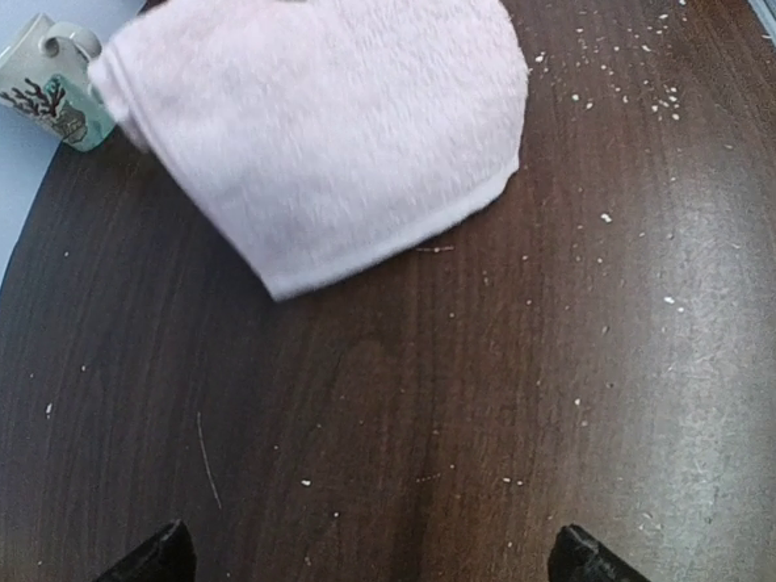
(1) Gust hitting the mug on its centre-facing side: would it move left or right in the photo?
A. left
B. right
Solution: A
(2) If the gripper is at the image centre, which way, right or left, must it move in the image to reach the mug?
A. left
B. right
Solution: A
